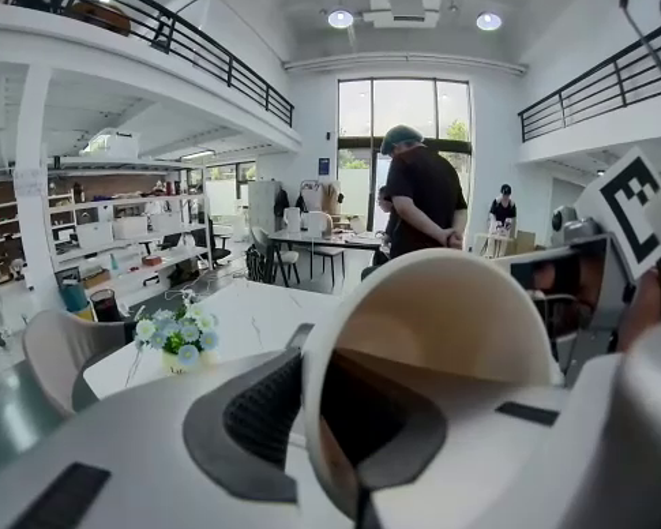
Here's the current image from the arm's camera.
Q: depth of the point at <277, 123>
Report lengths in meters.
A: About 3.706 m.
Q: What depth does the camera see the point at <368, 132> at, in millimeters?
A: About 4673 mm.
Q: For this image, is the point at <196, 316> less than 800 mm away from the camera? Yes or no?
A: Yes.
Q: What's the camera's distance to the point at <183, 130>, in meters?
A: About 3.137 m.
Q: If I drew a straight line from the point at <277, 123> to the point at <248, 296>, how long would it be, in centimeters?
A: About 437.4 cm.
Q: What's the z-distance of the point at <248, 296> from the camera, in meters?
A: About 0.761 m.
